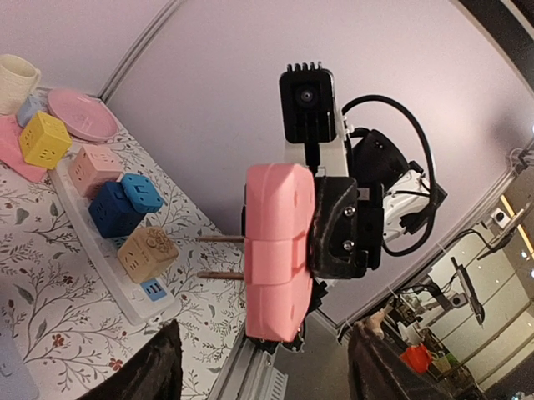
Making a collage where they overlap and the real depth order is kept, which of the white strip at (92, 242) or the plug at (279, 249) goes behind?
the white strip
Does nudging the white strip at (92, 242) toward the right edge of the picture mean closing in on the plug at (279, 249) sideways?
yes
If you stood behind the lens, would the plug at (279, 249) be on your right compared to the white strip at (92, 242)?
yes
